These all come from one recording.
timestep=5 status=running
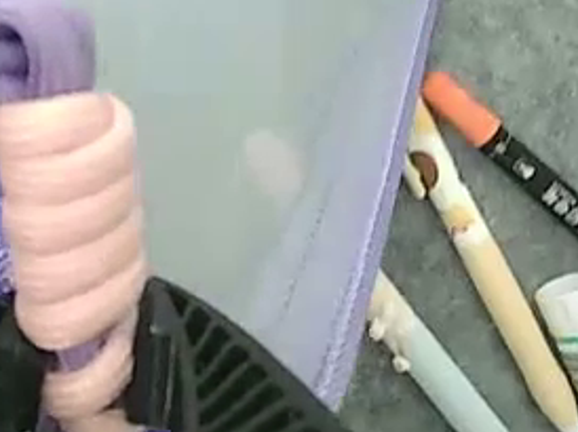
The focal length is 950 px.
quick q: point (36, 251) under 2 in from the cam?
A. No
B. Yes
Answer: A.
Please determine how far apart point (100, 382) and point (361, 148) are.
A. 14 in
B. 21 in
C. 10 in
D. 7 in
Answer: D.
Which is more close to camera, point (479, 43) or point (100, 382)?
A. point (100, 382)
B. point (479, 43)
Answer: A.
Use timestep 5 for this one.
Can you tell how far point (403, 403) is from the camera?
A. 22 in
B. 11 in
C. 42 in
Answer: B.
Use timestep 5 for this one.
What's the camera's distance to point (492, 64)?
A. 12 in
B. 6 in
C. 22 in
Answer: A.
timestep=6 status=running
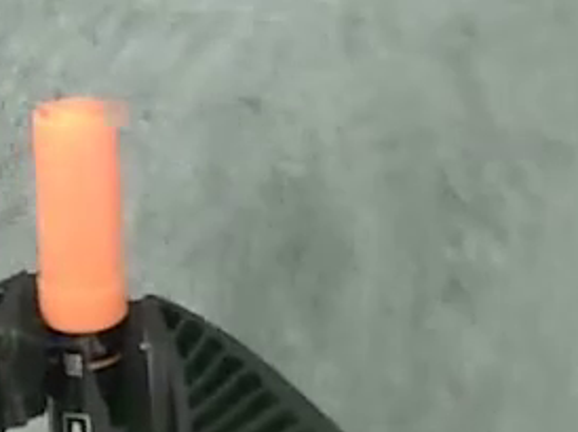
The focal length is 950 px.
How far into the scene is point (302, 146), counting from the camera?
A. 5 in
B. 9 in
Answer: B.
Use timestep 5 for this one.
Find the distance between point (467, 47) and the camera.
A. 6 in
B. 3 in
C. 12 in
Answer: C.
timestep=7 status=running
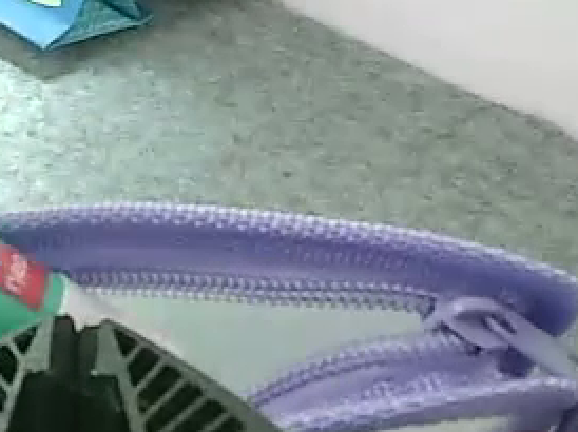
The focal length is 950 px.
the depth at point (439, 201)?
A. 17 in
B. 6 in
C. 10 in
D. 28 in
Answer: A.
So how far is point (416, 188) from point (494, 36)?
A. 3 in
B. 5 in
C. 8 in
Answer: B.
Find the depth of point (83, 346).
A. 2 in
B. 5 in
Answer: B.
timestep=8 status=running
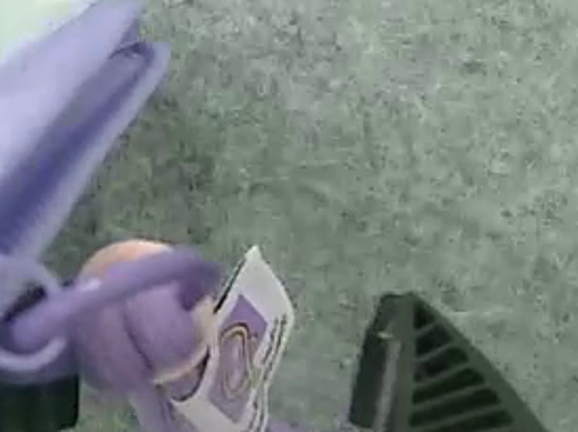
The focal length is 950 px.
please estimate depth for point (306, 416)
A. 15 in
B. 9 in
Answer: B.
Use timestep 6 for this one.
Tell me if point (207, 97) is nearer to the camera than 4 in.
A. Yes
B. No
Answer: B.
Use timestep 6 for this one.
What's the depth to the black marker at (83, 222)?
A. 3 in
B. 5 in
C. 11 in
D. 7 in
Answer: B.
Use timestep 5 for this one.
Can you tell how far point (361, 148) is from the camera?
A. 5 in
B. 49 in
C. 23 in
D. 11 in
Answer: D.
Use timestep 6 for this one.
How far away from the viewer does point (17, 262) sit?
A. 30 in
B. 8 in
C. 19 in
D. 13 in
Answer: B.
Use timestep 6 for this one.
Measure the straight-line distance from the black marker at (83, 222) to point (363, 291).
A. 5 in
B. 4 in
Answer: A.
